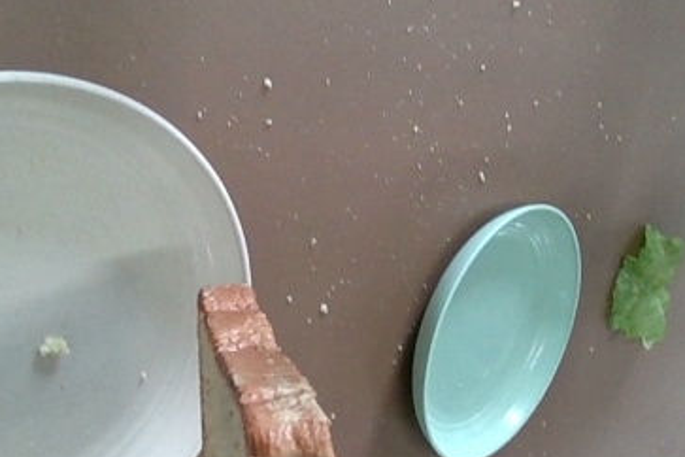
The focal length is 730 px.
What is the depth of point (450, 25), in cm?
41.9
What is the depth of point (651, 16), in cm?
60.4
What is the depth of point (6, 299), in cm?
26.7
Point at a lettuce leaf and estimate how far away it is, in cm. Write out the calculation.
Pixel: (648, 286)
Opposite edges: (632, 339), (657, 229)
Size in pixels = √((657 - 632)² + (339 - 229)²) = 113 px
True size ≈ 12.1 cm
Distance from the camera = focal length · true size / size in pixels = 730 · 12.1 / 113 = 78.2 cm
